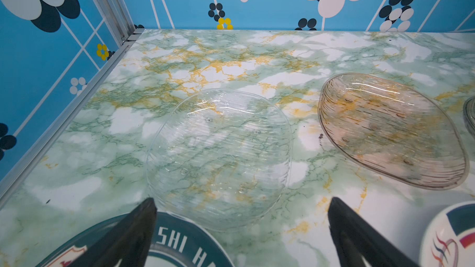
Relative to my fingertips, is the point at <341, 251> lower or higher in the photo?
Lower.

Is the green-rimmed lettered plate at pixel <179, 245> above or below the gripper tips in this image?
Below.

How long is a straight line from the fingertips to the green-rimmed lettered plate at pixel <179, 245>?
9.2 cm.

